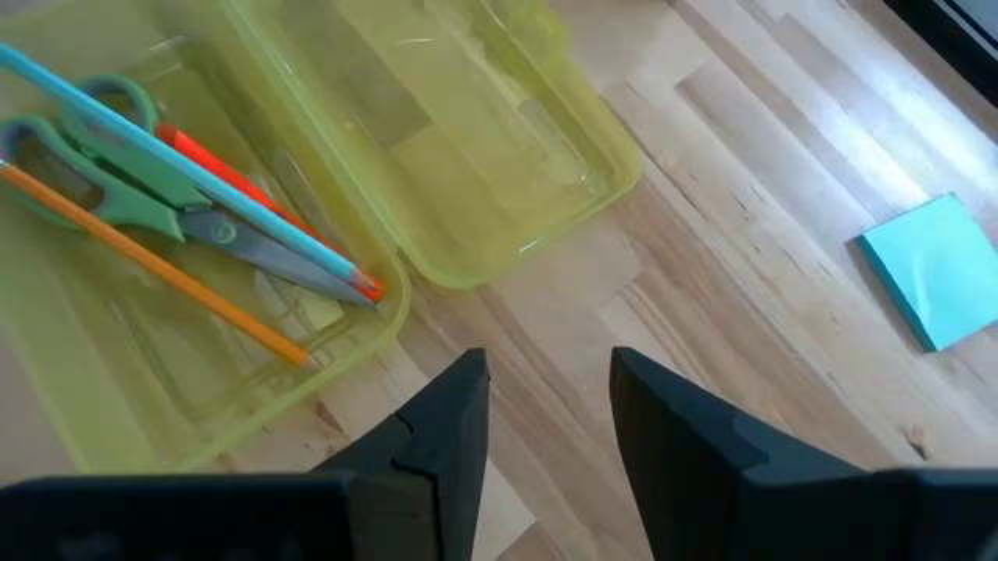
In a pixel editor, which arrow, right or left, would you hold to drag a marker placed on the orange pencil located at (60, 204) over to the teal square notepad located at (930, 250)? Right
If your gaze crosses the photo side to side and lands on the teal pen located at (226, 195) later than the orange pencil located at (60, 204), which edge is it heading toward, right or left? Right
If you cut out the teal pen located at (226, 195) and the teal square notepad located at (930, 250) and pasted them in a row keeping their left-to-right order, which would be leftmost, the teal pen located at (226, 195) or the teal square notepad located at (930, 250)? The teal pen
